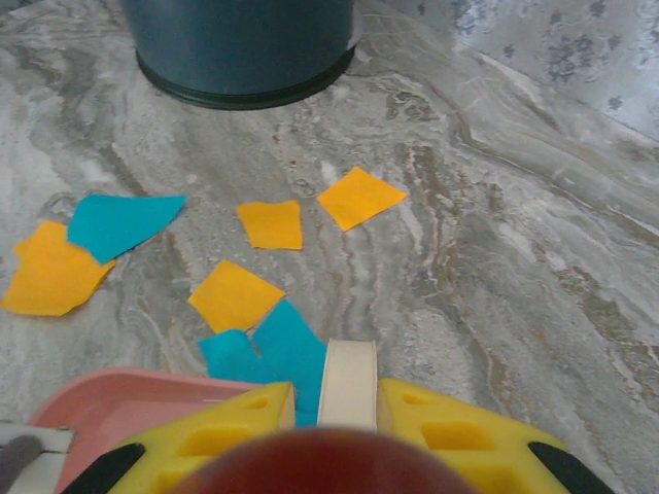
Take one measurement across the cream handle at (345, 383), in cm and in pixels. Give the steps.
Actual size ≈ 1.2 cm
Opposite edges: (323, 382), (377, 386)
Size in the image = √((377 - 323)² + (386 - 382)²) = 54 px
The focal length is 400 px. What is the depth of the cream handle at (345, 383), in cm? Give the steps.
Depth = focal length × actual size / size in the image = 400 × 1.2 / 54 = 8.9 cm
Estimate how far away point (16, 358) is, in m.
0.247
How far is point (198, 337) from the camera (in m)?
0.259
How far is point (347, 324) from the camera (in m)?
0.267
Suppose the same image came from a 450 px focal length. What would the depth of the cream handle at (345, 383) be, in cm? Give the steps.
Depth = focal length × actual size / size in the image = 450 × 1.2 / 54 = 10.0 cm
